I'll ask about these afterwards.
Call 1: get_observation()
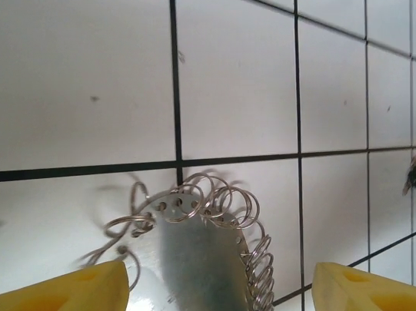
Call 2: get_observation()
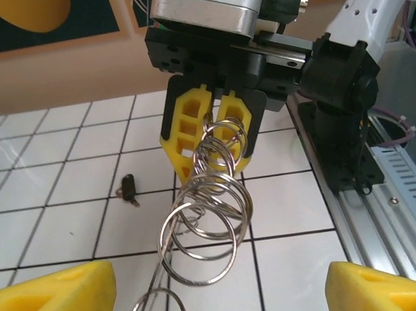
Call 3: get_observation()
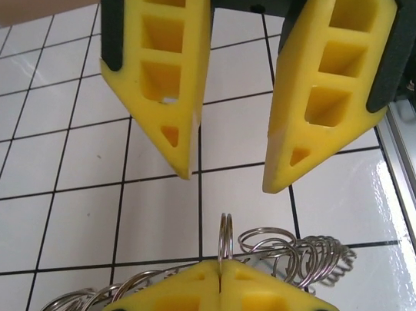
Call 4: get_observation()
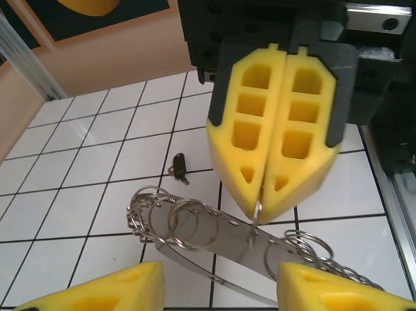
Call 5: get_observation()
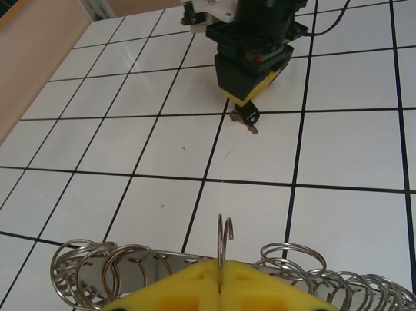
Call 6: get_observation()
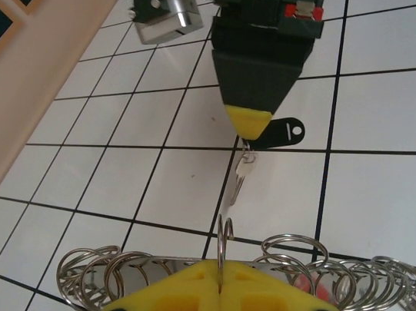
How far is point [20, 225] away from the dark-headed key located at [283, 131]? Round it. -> Somewhere around 38 cm.
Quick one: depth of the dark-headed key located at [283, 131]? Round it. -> It's 32 cm away.
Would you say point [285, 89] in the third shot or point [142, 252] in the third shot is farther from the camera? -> That's point [142, 252] in the third shot.
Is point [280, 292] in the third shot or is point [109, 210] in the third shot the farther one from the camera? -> That's point [109, 210] in the third shot.
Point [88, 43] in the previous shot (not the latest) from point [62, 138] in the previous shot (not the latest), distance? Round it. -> It comes to 27 cm.
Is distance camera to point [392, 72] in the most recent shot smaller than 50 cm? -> yes
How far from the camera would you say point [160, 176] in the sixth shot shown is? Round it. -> Its depth is about 36 cm.
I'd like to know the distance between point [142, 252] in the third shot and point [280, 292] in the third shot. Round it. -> roughly 28 cm
